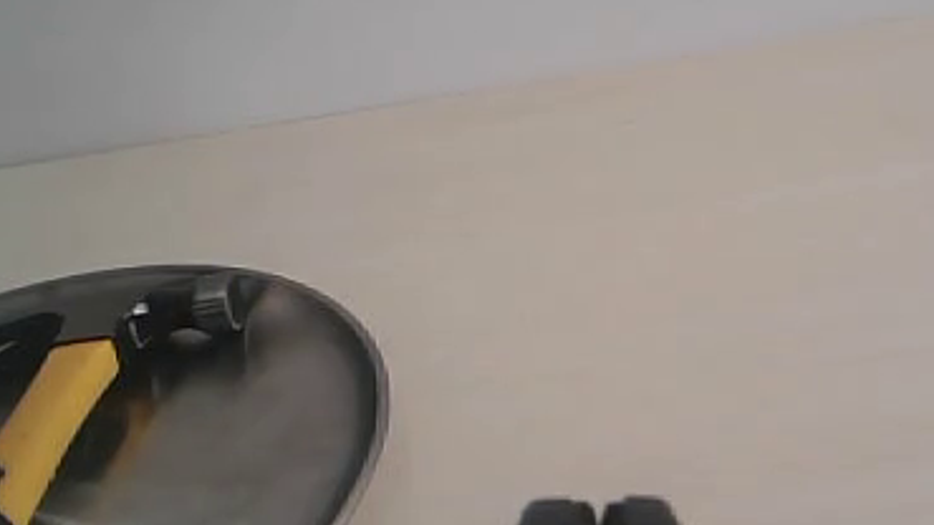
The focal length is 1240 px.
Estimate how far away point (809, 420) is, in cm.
43.7
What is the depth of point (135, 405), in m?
0.518
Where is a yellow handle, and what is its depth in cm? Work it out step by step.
Location: (76, 374)
Edge pixels: (16, 409), (71, 441)
Size in pixels = sqrt((71 - 16)^2 + (441 - 409)^2) = 64 px
Actual size: about 2.6 cm
Depth = focal length * actual size / size in pixels = 1240 * 2.6 / 64 = 50.4 cm
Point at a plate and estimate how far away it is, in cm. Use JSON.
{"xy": [210, 480], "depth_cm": 46.0}
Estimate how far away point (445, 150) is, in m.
0.658
